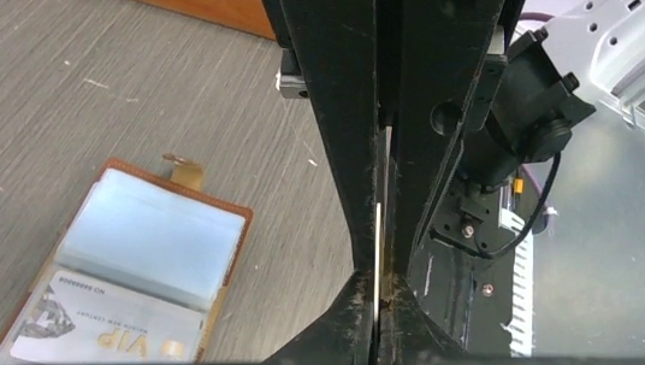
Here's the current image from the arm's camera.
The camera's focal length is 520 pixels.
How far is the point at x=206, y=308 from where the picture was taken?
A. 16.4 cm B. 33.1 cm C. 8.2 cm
B
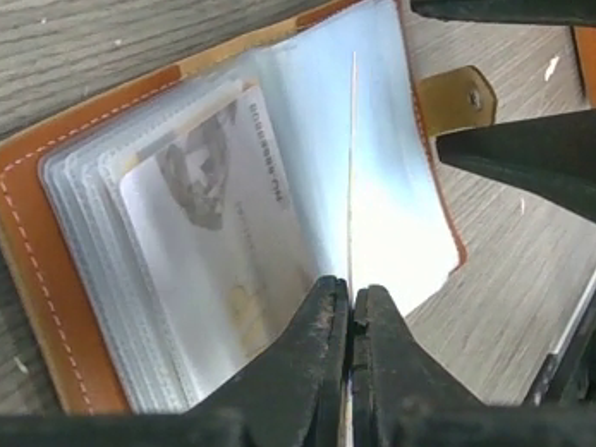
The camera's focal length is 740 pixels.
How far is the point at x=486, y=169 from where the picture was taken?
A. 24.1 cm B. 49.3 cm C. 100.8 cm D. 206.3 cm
A
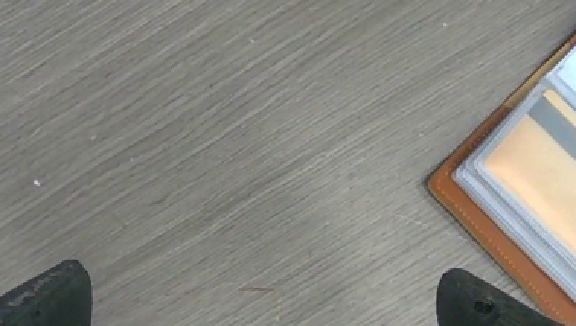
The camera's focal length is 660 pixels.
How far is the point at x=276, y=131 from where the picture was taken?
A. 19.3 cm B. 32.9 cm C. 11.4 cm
B
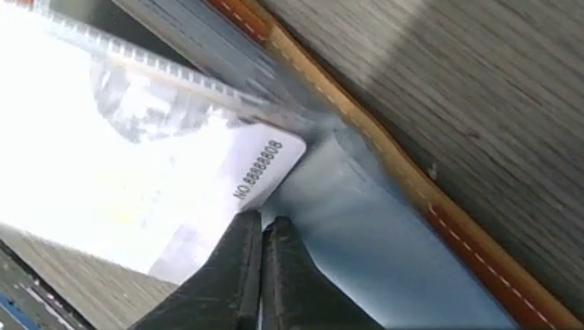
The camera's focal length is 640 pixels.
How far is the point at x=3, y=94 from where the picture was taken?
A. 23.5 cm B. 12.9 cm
B
